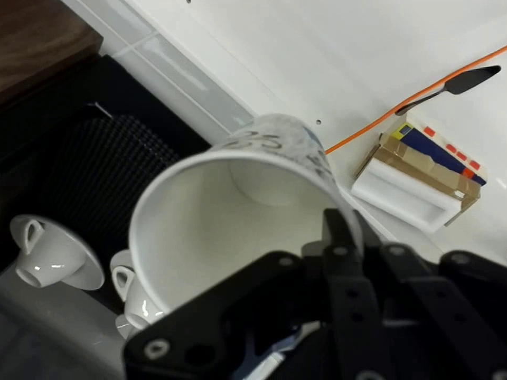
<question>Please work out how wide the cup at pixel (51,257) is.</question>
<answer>6.2 centimeters</answer>
